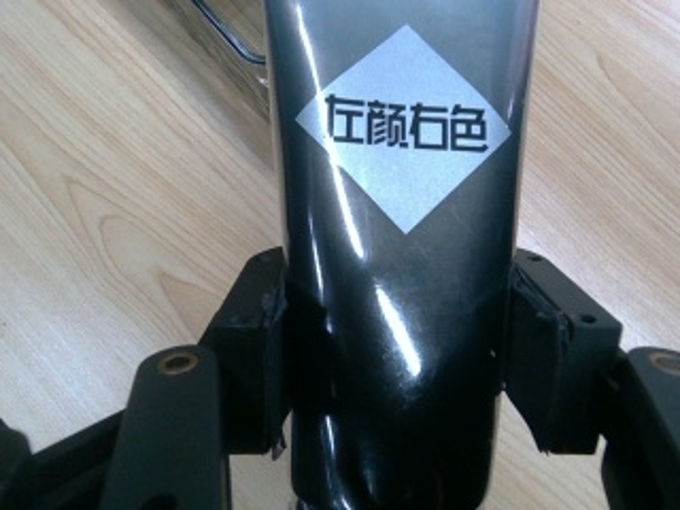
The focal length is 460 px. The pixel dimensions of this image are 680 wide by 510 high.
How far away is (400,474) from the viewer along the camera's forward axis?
0.078 m

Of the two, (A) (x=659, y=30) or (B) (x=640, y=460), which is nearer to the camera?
(B) (x=640, y=460)

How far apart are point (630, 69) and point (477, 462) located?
0.759ft

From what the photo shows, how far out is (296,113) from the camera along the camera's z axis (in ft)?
0.247

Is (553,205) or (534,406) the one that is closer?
(534,406)

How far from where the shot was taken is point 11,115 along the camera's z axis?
0.247m

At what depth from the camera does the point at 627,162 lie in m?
0.221

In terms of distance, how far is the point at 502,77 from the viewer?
0.235ft

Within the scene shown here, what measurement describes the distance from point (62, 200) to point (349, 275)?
0.716 feet

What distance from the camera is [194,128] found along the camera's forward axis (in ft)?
0.783

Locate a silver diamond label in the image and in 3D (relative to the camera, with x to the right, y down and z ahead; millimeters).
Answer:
(406,177), at (11, -12, 72)

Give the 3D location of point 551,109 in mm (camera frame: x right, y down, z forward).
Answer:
(106, -73, 227)

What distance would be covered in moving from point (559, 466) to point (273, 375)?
18.5 centimetres

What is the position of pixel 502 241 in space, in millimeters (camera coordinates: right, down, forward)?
(28, -2, 77)

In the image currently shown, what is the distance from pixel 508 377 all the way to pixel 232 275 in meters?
0.165

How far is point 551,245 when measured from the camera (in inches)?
8.57

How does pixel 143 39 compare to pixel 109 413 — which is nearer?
pixel 109 413

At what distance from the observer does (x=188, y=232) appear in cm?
23.1
